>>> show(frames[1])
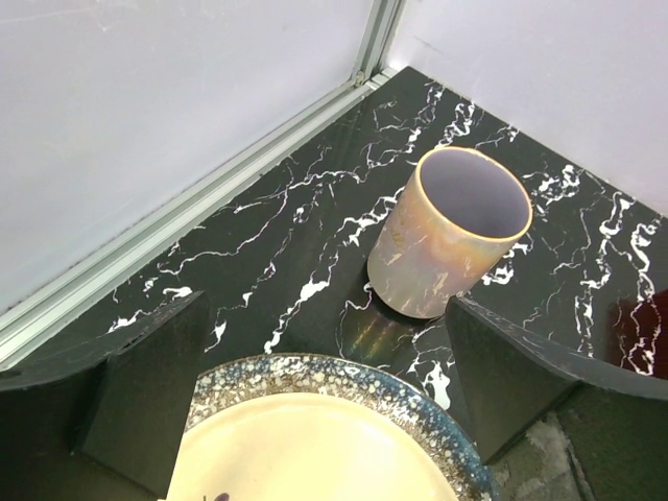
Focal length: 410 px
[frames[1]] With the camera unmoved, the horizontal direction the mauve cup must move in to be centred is left.
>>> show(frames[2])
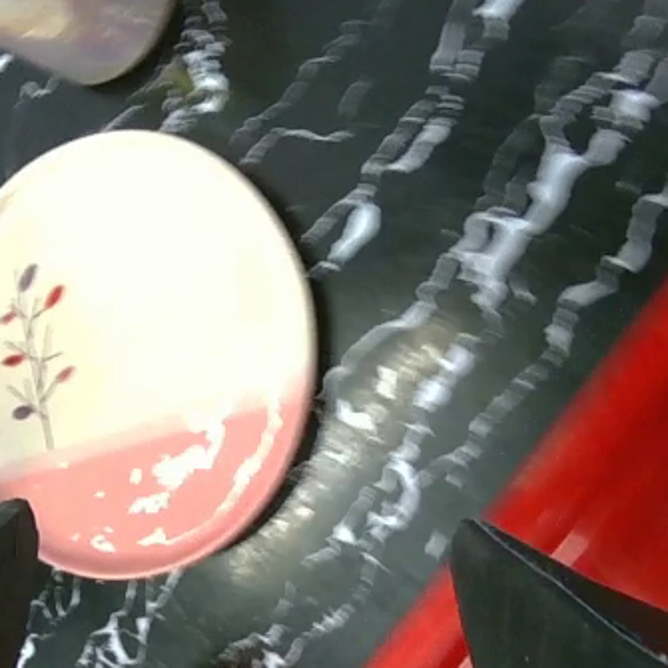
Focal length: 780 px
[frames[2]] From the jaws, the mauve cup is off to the left as seen in the photo.
